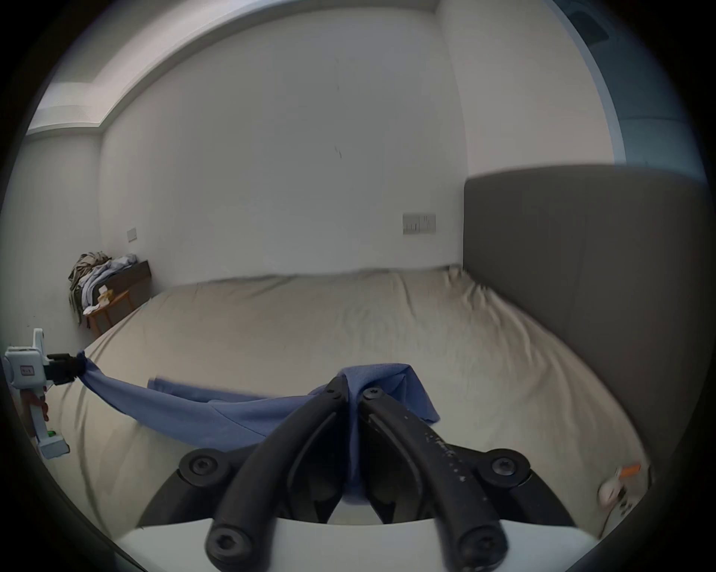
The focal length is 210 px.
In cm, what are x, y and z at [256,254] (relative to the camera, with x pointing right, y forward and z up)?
(-58.0, 110.7, 18.3)

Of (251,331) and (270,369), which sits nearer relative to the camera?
(270,369)

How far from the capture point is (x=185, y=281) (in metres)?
1.18

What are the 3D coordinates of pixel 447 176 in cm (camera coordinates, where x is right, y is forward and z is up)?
(46.1, 93.7, 56.8)

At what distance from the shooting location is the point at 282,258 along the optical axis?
1.11 metres

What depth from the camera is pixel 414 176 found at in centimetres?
94.6

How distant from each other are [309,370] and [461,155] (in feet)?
3.87

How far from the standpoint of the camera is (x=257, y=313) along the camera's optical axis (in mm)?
744

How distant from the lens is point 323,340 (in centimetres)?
57.4

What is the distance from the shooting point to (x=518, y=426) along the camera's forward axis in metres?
0.25

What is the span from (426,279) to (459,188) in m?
0.53

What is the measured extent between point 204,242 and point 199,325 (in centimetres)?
68.4

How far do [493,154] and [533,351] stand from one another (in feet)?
2.60

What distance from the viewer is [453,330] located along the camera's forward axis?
0.56 metres

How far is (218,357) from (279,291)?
48.2cm

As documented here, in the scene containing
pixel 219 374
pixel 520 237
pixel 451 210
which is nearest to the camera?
pixel 219 374

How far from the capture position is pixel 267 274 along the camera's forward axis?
3.773 feet

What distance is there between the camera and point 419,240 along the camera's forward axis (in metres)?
1.07

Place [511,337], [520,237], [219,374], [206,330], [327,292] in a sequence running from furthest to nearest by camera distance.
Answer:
[327,292]
[206,330]
[520,237]
[511,337]
[219,374]

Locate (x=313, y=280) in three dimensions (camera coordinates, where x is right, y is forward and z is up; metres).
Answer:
(-0.225, 1.053, 0.032)

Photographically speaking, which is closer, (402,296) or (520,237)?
(520,237)

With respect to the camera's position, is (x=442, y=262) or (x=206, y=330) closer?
(x=206, y=330)

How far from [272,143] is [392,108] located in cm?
64.7
